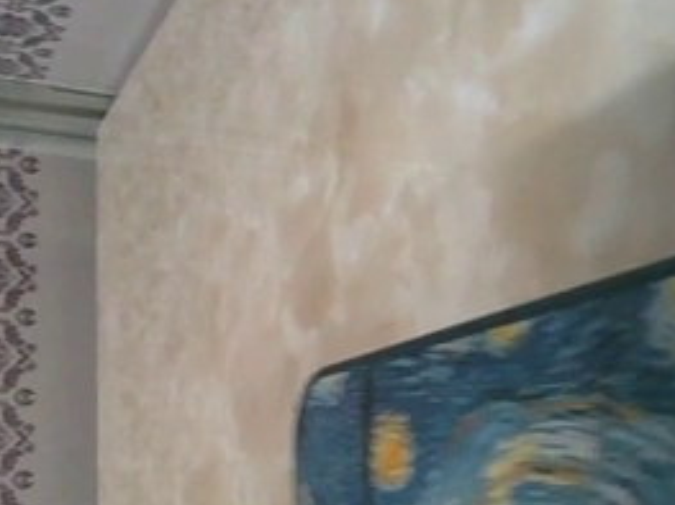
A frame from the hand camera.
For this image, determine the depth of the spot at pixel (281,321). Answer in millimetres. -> I'd say 399 millimetres.
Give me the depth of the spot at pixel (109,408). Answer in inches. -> About 25.5 inches from the camera.
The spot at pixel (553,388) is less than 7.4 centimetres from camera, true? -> No
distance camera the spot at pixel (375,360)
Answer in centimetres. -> The depth is 16.8 centimetres.
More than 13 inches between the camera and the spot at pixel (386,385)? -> No
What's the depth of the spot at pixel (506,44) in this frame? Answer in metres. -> About 0.277 metres.
